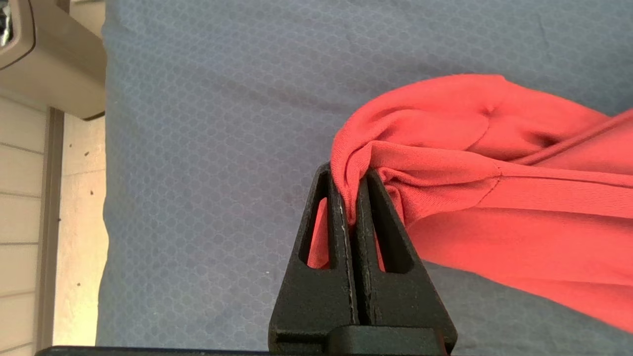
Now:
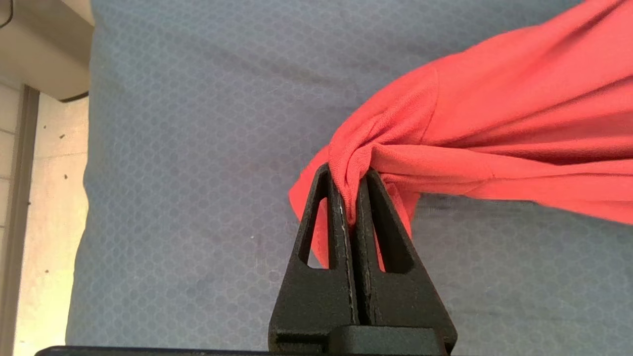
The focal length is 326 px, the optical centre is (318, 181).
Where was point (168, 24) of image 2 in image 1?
[176, 58]
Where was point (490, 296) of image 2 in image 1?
[517, 329]
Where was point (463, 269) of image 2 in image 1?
[486, 301]
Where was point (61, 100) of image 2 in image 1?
[84, 118]
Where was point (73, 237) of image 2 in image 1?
[101, 251]
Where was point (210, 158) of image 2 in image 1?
[222, 192]
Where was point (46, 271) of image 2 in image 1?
[78, 284]
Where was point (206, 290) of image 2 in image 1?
[224, 326]
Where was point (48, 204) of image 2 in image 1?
[77, 220]
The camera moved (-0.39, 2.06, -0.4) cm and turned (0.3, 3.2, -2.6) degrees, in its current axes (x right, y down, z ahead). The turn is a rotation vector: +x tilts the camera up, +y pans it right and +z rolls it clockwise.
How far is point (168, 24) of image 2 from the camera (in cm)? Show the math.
Same point in image 1: (176, 58)
Lens distortion: small
Without the rotation = (176, 58) rotated by (-0.3, -3.2, 2.6) degrees = (160, 50)
Disparity in y = 50 - 24 = 26 px
Pixels from centre = 50 - 181 = -131 px
Depth = (focal length * move down - pixels from centre * move ahead) / disparity = (326 * 2.06 - (-131) * (-0.4)) / 26 = (671.56 - 52.4) / 26 = 619.16 / 26 = 23.8 cm
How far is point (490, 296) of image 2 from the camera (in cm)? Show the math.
Same point in image 1: (517, 329)
Lens distortion: small
Without the rotation = (517, 329) rotated by (-0.3, -3.2, 2.6) degrees = (487, 335)
Disparity in y = 335 - 296 = 39 px
Pixels from centre = 335 - 181 = 154 px
Depth = (focal length * move down - pixels from centre * move ahead) / disparity = (326 * 2.06 - 154 * (-0.4)) / 39 = (671.56 - (-61.6)) / 39 = 733.16 / 39 = 18.8 cm
